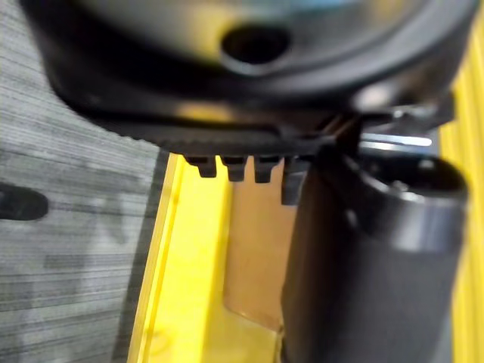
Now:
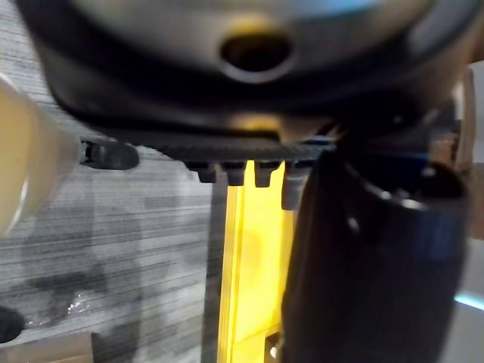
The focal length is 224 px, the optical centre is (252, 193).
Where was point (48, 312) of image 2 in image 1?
out of view
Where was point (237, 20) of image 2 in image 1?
moved
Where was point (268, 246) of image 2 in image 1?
[193, 314]
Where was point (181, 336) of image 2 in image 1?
out of view
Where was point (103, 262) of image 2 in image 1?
out of view
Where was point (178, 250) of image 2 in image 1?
[84, 322]
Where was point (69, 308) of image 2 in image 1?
out of view
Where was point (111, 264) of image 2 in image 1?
out of view
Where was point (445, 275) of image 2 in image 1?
on the gripper
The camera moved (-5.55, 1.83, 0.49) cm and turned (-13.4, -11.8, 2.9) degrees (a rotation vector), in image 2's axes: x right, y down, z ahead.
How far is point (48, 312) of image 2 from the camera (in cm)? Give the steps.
Match in image 1: out of view, so can't triangulate
Depth by eye: about 53.9 cm
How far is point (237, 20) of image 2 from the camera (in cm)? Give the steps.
Match in image 1: it moved, so can't triangulate
Depth by eye: about 3.8 cm
